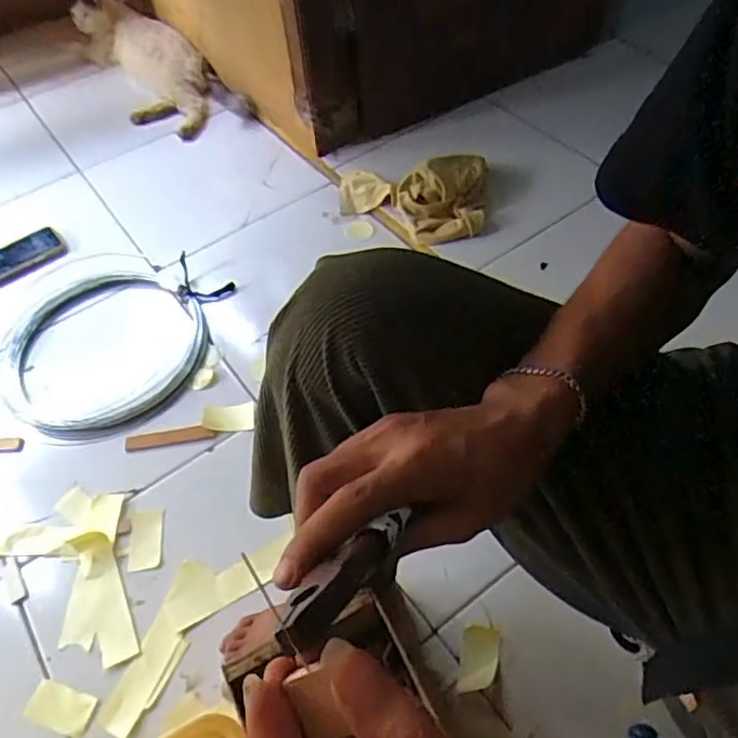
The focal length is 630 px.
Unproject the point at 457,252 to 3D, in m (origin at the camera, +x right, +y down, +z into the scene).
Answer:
(0.152, -0.201, 1.080)

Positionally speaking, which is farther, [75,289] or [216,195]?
[216,195]

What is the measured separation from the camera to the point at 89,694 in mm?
725

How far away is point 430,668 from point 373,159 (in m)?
0.977

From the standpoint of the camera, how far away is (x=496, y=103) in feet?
4.623

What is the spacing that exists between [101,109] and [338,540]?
1498mm

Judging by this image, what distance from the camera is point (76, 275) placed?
1.131 m

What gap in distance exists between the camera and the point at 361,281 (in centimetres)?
42.7

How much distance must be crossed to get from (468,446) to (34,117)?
4.986ft

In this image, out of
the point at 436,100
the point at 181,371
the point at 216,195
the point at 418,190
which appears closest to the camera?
the point at 181,371

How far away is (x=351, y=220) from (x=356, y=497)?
0.984 meters

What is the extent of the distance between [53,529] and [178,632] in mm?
239

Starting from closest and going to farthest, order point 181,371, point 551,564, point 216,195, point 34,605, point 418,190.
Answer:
point 551,564
point 34,605
point 181,371
point 418,190
point 216,195

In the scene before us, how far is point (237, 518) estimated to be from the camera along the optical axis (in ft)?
2.777

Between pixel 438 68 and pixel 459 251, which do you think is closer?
pixel 459 251

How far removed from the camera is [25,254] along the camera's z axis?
1.147 metres

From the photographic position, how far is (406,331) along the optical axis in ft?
1.512

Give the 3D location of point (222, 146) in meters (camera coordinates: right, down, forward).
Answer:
(-0.318, -0.482, 1.355)

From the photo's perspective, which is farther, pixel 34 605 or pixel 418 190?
pixel 418 190

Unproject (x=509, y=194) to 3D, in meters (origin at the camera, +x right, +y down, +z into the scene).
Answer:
(0.262, -0.327, 1.168)

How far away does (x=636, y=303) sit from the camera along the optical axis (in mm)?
430

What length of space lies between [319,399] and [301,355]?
0.034 m

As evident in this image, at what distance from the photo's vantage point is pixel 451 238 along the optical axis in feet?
3.604
